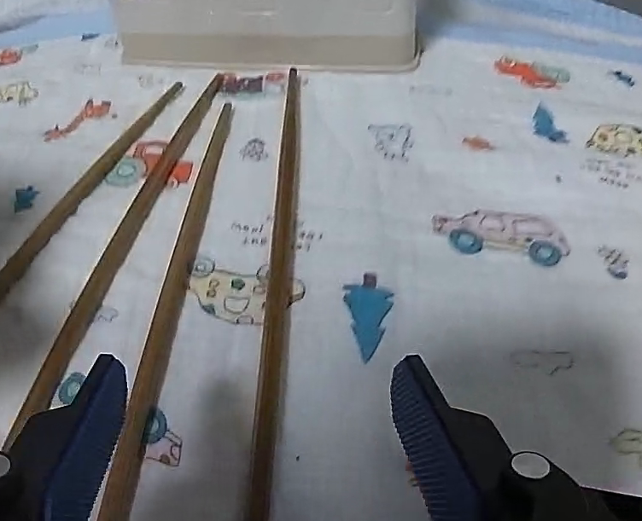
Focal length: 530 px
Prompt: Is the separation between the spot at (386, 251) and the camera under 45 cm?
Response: yes

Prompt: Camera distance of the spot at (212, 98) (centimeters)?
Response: 27.3 cm

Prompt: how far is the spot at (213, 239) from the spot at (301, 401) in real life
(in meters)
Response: 0.079 m

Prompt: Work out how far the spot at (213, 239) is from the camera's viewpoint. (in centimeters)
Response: 20.7 cm

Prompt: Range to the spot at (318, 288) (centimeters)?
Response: 18.9 cm

